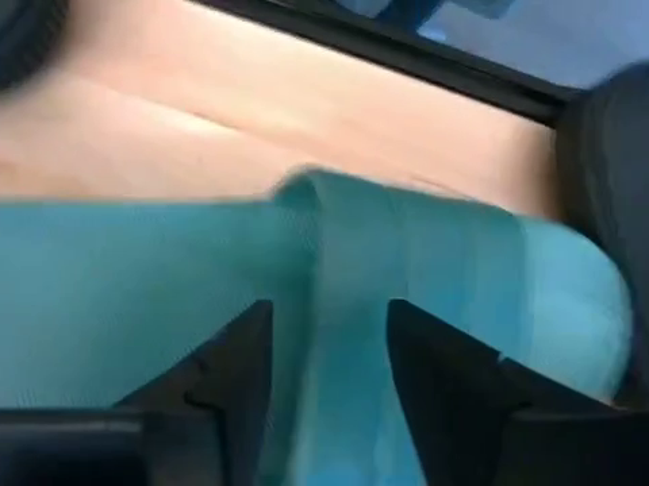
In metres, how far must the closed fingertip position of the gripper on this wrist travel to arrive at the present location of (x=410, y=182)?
0.105

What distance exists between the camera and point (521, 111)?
8.34 inches

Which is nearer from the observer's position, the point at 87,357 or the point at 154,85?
the point at 87,357

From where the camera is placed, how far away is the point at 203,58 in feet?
0.624

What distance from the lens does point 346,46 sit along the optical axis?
204 millimetres

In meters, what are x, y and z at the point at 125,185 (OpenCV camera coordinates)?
(-0.082, -0.024, 0.175)

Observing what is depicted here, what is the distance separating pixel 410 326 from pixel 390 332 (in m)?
0.015

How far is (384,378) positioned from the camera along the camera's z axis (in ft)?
0.418

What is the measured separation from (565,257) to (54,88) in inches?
8.49

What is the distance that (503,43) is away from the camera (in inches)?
8.54

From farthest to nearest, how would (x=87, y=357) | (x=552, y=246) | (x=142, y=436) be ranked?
(x=552, y=246) > (x=87, y=357) > (x=142, y=436)

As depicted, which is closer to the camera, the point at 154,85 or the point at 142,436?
the point at 142,436

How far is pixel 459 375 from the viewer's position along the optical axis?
72mm

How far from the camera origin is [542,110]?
0.213 m

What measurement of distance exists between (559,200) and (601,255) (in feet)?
0.138

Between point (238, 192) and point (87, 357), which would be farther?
point (238, 192)

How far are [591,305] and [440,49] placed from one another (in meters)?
0.131

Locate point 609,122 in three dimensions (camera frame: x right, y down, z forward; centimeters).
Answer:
(11.7, -5.0, 18.7)

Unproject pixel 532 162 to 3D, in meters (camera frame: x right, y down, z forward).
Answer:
(0.096, -0.037, 0.209)

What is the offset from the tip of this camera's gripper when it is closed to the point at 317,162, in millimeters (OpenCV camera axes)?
(-7, -55, 81)

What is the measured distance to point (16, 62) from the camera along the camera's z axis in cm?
16.1

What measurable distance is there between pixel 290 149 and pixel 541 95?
12.4 cm

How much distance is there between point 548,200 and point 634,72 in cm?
6.2

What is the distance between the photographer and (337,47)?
8.00 inches

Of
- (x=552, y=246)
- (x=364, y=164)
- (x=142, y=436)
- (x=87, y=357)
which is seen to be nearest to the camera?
(x=142, y=436)

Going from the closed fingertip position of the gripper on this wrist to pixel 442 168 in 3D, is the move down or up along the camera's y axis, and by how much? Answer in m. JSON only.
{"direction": "up", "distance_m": 0.054}

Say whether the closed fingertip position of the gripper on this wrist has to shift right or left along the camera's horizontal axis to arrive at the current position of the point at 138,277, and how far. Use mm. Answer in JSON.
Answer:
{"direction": "left", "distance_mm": 68}
